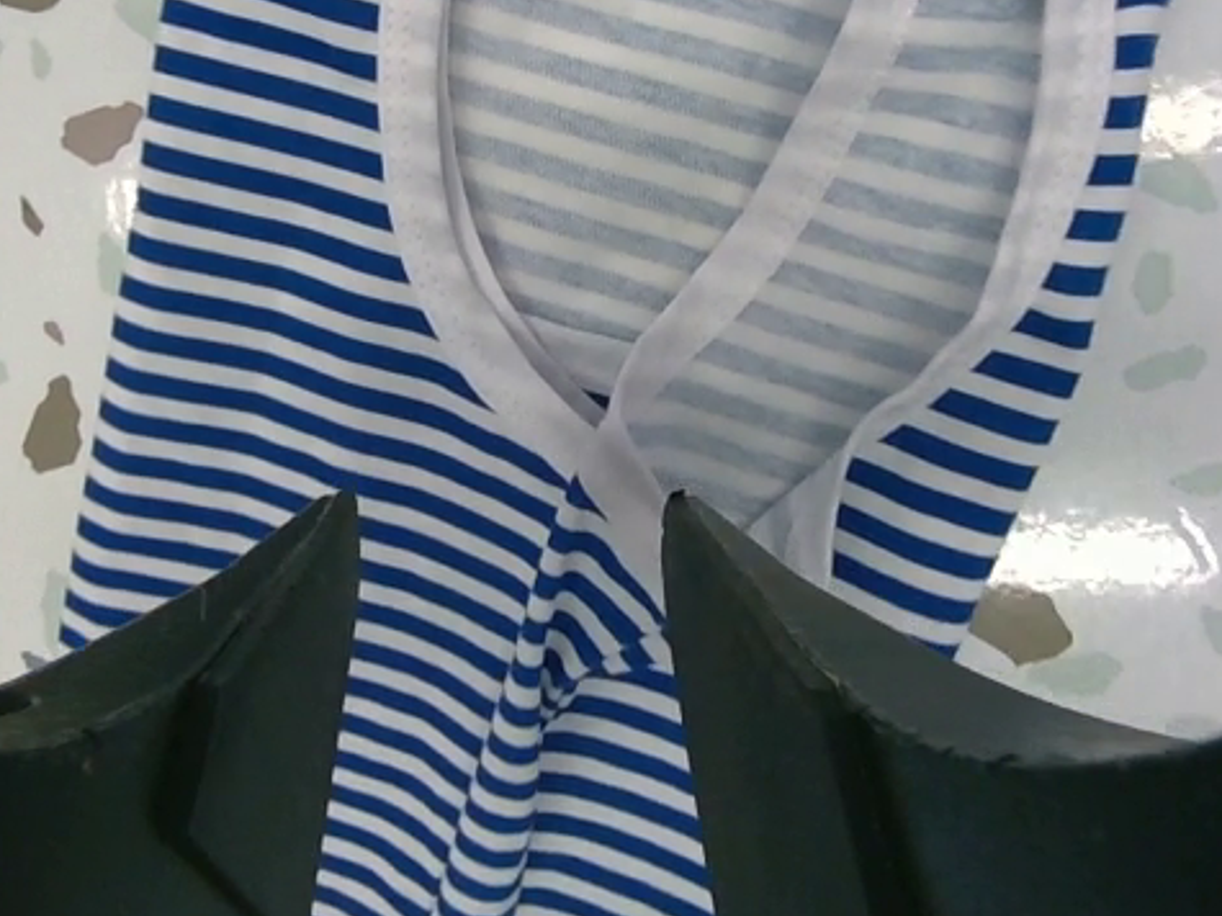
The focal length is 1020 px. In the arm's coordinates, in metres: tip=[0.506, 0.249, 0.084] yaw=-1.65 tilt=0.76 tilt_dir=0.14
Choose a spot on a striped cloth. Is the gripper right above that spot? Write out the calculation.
Striped cloth: at (510, 852)
Where the gripper would land: (568, 451)
Error right in the picture: about -0.015 m
Error up in the picture: about -0.094 m
Picture right, in the arm's axes = (cos(yaw), sin(yaw)) = (cos(-1.65), sin(-1.65)) = (-0.079, -0.997)
Picture up, in the arm's axes = (-sin(yaw), cos(yaw)) = (0.997, -0.079)
Move = error right * picture right + error up * picture up = -0.015 * (-0.079, -0.997) + (-0.094) * (0.997, -0.079) = (-0.093, 0.022) m
Goal = tip + move = (0.506, 0.249) + (-0.093, 0.022) = (0.413, 0.271) m
Length of the move = sqrt((-0.093)^2 + 0.022^2) = 0.096 m
Lined up (within 0.02 m)? 0.096 >= 0.02, so no
